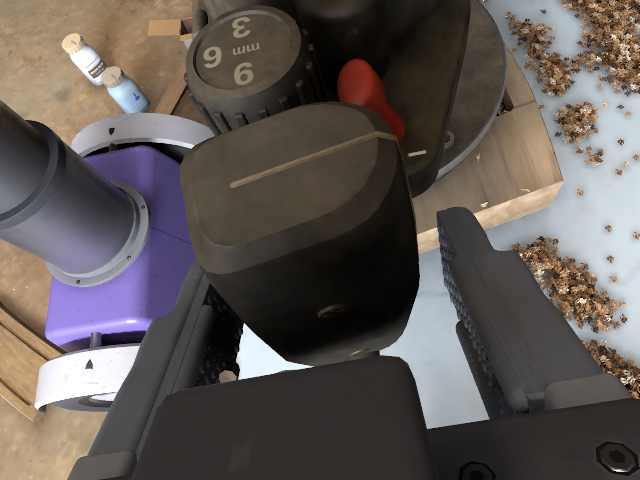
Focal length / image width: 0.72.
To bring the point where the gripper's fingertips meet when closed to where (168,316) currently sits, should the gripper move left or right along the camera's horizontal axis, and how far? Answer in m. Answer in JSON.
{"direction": "left", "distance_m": 0.046}

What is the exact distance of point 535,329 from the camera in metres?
0.094

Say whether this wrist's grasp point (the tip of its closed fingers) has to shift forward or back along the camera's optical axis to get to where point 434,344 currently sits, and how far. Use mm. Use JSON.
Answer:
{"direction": "forward", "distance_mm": 76}

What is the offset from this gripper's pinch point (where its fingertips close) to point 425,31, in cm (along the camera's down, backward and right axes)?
(-8.6, -1.3, 3.4)

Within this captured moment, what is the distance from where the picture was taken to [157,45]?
1.512 m

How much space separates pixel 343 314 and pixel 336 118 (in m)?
0.044

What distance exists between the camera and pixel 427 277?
0.248 metres

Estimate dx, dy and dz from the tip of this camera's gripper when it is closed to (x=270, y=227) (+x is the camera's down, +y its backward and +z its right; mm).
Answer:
(-11, 85, -13)

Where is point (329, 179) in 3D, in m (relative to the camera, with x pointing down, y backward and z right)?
(-0.010, -0.075, 0.002)

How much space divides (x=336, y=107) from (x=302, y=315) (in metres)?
0.042

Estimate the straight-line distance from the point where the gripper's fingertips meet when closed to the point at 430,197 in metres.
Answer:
0.097

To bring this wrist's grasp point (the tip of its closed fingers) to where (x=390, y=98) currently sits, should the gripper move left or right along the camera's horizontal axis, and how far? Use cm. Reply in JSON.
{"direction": "right", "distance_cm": 2.0}

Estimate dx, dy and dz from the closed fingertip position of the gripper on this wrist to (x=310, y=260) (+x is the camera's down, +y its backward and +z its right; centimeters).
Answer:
(-0.6, 8.0, -0.6)

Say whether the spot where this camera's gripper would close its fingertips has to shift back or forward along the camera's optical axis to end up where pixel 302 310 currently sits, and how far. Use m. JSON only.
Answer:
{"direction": "back", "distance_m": 0.063}

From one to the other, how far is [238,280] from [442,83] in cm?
11.7

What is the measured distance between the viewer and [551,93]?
0.905 feet

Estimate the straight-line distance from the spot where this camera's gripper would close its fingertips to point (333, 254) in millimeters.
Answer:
80

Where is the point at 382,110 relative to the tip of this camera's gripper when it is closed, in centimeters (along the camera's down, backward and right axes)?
(-4.8, 2.0, 1.4)

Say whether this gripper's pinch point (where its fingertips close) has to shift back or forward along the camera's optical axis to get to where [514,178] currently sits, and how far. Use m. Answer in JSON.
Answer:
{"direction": "forward", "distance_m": 0.072}

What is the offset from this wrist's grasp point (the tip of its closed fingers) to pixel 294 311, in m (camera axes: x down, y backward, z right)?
(0.005, 0.064, -0.010)
